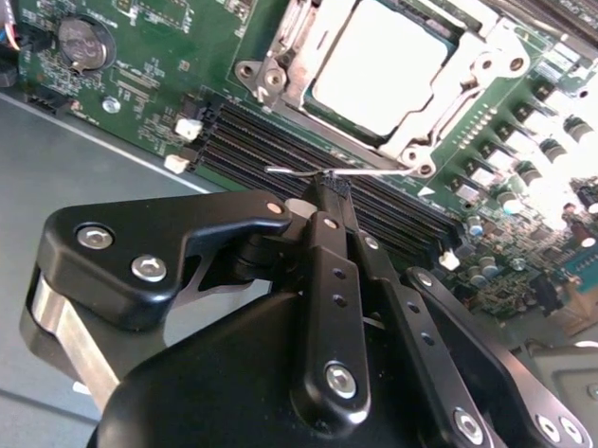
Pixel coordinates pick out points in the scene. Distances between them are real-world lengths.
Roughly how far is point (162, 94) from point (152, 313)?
13.3 centimetres

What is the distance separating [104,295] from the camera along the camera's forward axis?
2.68 inches

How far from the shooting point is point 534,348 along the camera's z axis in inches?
7.52

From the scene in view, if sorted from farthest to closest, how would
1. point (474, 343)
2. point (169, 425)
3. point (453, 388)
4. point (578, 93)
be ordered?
point (578, 93), point (474, 343), point (453, 388), point (169, 425)

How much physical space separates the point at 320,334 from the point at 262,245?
44 millimetres

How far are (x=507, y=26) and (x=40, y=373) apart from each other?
19.6cm

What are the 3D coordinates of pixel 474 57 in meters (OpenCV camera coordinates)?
(0.067, -0.063, 0.141)

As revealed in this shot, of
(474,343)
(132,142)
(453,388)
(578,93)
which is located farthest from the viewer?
(132,142)

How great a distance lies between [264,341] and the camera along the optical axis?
73 mm

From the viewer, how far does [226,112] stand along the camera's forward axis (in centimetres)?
16.9

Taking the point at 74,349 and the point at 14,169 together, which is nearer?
the point at 74,349

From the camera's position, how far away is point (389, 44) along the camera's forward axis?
0.457 ft

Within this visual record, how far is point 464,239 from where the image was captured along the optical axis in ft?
0.611

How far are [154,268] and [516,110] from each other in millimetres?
158

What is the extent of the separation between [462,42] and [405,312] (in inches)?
4.20

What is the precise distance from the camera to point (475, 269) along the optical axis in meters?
0.214

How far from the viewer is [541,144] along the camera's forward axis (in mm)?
165

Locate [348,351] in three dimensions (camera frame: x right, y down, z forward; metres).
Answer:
(0.009, 0.024, 0.070)

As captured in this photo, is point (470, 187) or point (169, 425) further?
point (470, 187)

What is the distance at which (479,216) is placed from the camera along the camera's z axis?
7.63 inches

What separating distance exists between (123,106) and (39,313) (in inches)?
5.15

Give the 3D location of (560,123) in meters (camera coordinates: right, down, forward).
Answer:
(0.112, -0.043, 0.159)

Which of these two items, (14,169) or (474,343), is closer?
(474,343)
